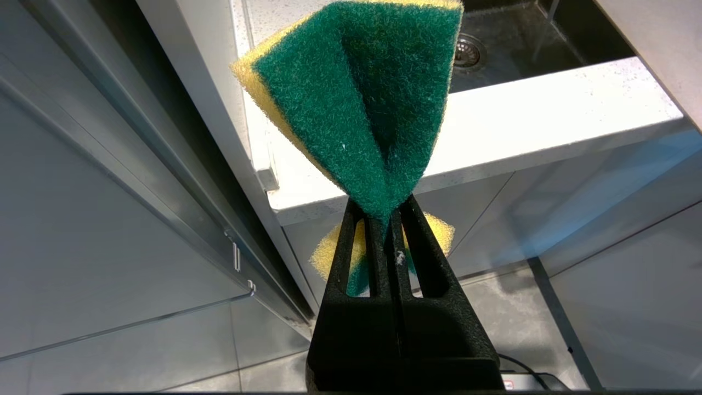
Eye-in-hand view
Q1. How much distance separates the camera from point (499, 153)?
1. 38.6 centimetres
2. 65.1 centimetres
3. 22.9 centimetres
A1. 1

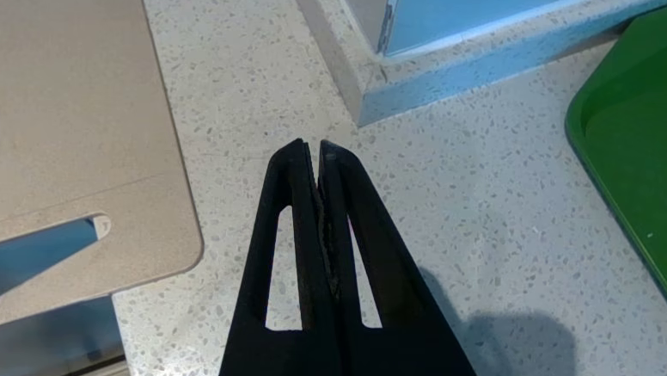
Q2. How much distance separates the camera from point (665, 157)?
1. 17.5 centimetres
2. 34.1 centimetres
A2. 2

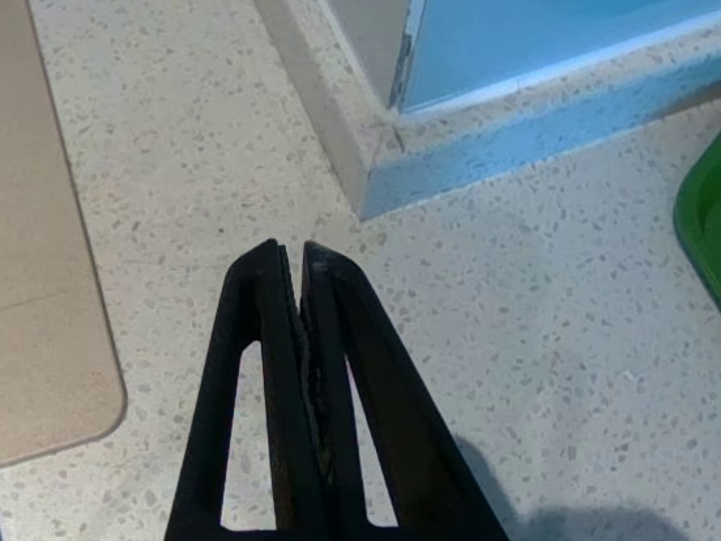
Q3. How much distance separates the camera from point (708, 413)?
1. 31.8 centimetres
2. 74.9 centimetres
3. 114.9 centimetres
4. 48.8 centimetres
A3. 1

